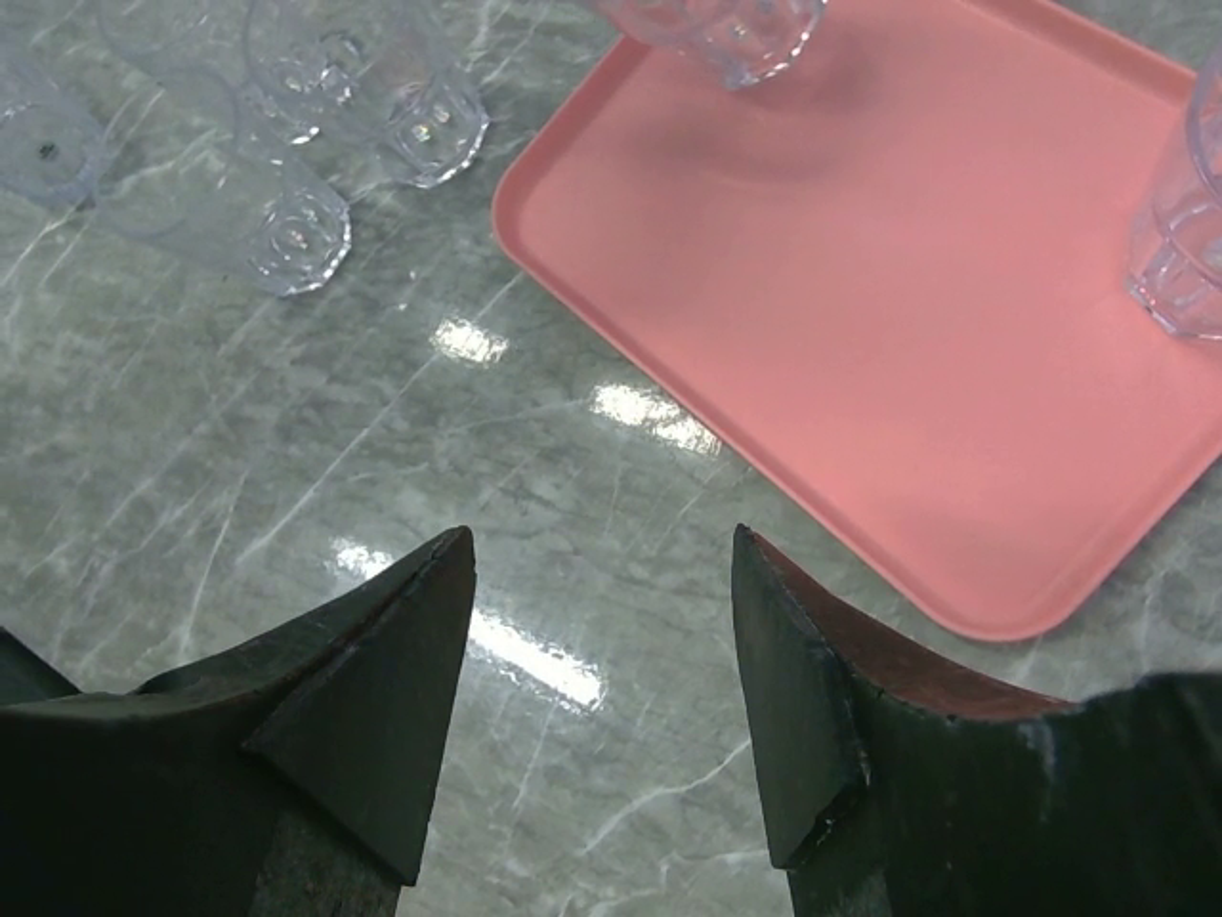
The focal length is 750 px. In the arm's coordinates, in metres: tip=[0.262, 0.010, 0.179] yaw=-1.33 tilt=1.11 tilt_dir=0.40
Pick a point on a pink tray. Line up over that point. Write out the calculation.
Pink tray: pixel (860, 256)
Where the gripper would land: (739, 582)
Error right in the image ≈ 0.055 m
Error up in the image ≈ 0.135 m
Image right, in the arm's axes = (cos(yaw), sin(yaw)) = (cos(-1.33), sin(-1.33)) = (0.238, -0.971)
Image up, in the arm's axes = (-sin(yaw), cos(yaw)) = (0.971, 0.238)
Move = error right × image right + error up × image up = 0.055 × (0.238, -0.971) + 0.135 × (0.971, 0.238) = (0.144, -0.021) m
Target = tip + move = (0.262, 0.010) + (0.144, -0.021) = (0.406, -0.011) m
Distance to move = √(0.144² + (-0.021)²) = 0.146 m
Lined up before the move (within 0.02 m)? 0.146 ≥ 0.02, so no
